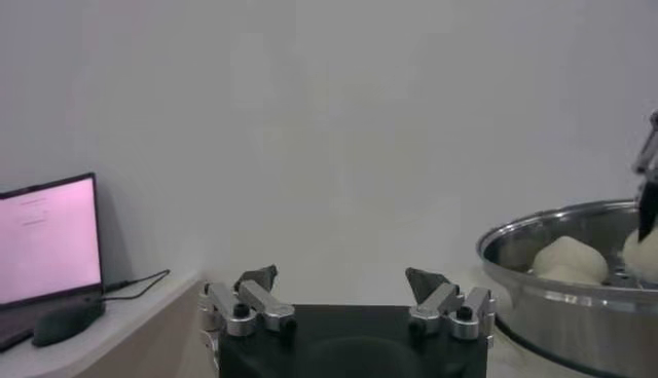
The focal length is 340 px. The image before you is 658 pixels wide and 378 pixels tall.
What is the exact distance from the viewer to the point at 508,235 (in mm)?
444

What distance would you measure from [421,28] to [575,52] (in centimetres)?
27.5

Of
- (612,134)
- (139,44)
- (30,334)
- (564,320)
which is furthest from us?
(139,44)

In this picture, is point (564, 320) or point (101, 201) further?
point (101, 201)

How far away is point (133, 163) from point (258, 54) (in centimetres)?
33.8

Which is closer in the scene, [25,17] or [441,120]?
[441,120]

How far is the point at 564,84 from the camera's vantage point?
601mm

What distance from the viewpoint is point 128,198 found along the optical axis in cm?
69.4

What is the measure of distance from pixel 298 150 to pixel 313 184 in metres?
0.071

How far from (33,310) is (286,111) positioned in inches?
23.01

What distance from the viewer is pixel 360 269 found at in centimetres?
66.9

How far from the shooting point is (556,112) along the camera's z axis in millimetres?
607

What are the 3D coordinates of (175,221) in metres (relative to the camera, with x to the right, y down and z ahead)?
(-0.317, 0.063, 0.690)

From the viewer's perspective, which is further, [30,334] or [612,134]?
[612,134]

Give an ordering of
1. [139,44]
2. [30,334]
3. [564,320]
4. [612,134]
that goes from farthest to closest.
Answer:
[139,44] → [612,134] → [30,334] → [564,320]

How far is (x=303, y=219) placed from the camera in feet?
2.192

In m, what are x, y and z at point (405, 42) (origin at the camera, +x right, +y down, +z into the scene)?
(0.139, -0.273, 0.622)

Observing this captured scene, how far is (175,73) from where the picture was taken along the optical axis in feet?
2.184

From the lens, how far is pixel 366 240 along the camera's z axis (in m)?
0.662

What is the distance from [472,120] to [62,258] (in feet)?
2.735

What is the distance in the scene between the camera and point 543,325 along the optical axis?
0.288m

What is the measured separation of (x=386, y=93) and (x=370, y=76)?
44 millimetres

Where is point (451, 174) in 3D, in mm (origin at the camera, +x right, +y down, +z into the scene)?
(229, -31, 636)
